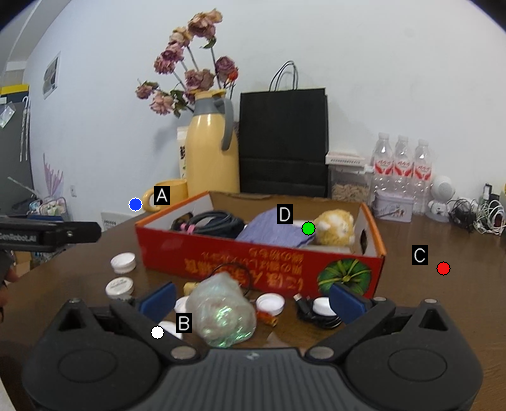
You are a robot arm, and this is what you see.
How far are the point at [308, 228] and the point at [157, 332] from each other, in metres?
0.293
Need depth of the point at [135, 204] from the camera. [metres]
1.060
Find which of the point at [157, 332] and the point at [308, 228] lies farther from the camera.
point at [308, 228]
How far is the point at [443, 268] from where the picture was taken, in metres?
0.303
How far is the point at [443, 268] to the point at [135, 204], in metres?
1.201
